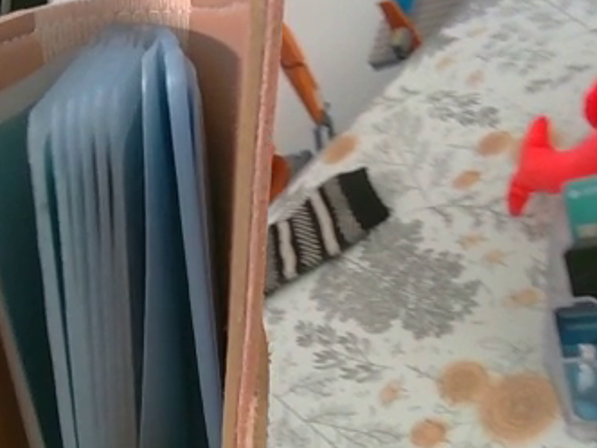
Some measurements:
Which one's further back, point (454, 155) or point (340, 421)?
Point (454, 155).
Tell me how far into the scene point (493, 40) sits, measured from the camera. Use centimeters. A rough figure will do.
Roughly 69 cm.
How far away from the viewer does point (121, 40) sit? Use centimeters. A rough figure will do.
Roughly 10 cm.
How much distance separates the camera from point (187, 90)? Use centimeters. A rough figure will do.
Roughly 8 cm.
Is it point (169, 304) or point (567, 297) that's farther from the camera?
Point (567, 297).
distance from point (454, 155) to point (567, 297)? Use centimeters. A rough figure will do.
Roughly 24 cm.
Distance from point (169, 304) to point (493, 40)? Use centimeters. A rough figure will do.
Roughly 66 cm.
